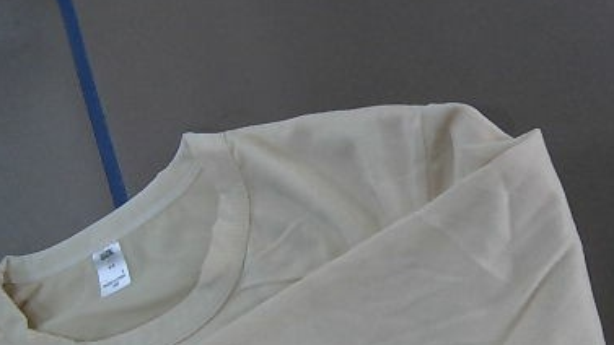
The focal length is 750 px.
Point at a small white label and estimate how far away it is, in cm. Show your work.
Location: (108, 261)
Endpoints: (106, 248), (116, 291)
Size in the image = sqrt((116 - 106)^2 + (291 - 248)^2) = 44 px
Actual size ≈ 2.4 cm
Depth = focal length * actual size / size in the image = 750 * 2.4 / 44 = 40.9 cm
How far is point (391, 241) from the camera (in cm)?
32.2
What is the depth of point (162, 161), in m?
0.40
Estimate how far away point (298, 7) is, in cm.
36.8
